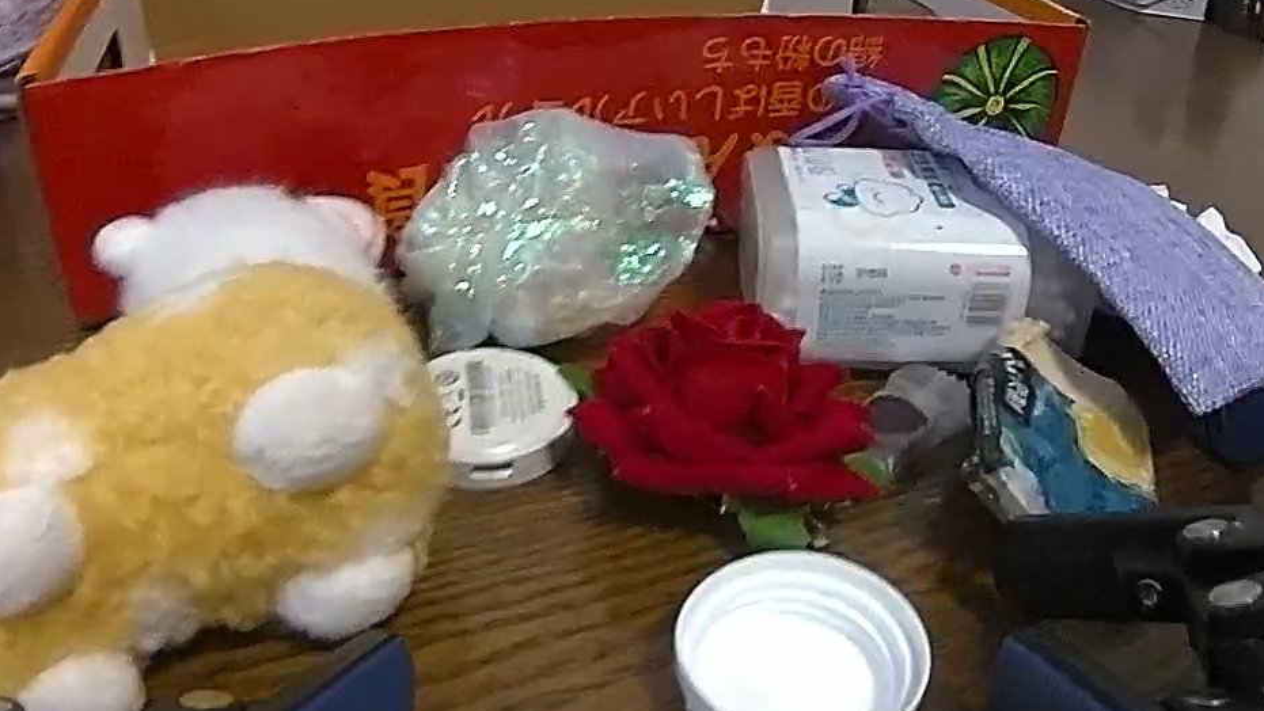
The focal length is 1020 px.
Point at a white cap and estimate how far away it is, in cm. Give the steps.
Pixel: (800, 654)
Edge pixels: (678, 670), (929, 670)
Apparent span = 929 - 678 = 251 px
Physical span ≈ 4.0 cm
Distance = focal length · physical span / apparent span = 1020 · 4.0 / 251 = 16.3 cm
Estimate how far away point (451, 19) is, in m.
0.445
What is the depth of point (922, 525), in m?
0.207
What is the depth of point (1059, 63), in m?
0.320
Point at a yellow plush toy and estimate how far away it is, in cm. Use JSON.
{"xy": [242, 452], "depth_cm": 13.6}
